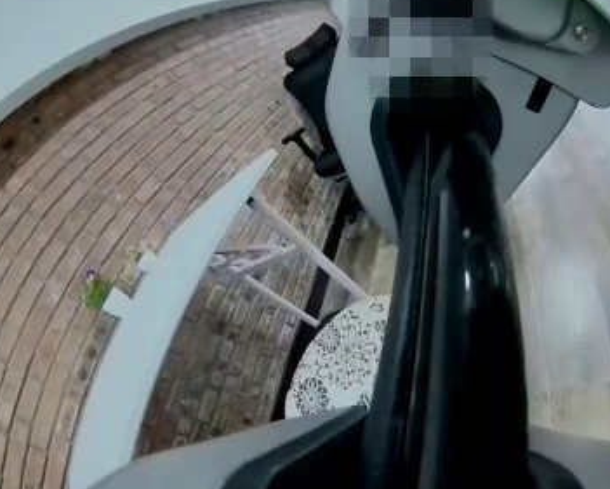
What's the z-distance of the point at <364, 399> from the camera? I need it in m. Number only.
0.412
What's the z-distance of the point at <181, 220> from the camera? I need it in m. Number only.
1.013
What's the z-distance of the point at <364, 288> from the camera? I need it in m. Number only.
1.229
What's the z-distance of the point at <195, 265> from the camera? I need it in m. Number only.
0.384
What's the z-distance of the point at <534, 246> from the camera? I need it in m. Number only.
0.705
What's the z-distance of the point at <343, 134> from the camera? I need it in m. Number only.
0.113
